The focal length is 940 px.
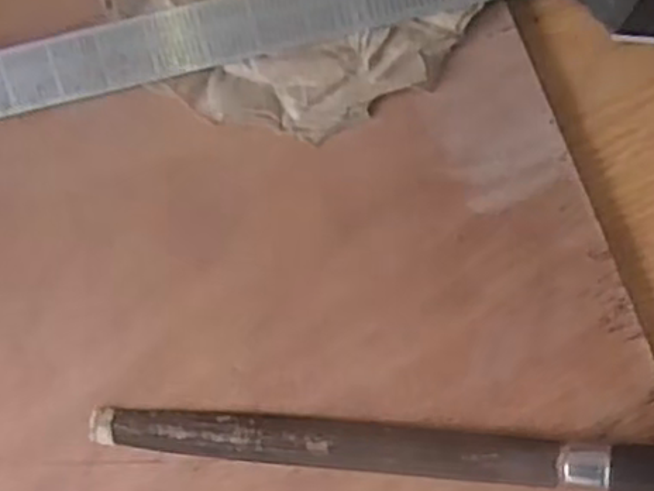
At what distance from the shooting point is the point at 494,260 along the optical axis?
1.298 feet

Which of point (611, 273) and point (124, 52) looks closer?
point (611, 273)

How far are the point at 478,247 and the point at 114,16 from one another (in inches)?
7.71

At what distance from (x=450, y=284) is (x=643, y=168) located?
3.92 inches

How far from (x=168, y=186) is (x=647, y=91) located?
0.217 meters

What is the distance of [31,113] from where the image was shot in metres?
0.454

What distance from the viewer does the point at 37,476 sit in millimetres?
424

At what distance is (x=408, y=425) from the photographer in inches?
15.43

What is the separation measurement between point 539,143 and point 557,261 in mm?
53

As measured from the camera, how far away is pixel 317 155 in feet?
1.383

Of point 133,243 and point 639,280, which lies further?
point 133,243

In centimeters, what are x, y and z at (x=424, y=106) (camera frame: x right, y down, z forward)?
(4.3, -6.1, 41.4)

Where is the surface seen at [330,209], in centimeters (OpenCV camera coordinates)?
(0.2, -1.6, 41.9)

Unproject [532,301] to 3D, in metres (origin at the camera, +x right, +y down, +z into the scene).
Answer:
(0.087, 0.023, 0.390)

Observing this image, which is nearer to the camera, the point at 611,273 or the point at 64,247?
the point at 611,273

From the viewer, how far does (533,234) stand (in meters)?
0.394

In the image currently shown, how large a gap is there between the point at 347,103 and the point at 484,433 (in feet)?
0.507

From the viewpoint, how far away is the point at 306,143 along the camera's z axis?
42.2 centimetres

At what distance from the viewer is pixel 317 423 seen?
399 millimetres

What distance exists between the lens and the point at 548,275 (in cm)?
39.0

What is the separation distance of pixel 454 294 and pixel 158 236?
0.134 m
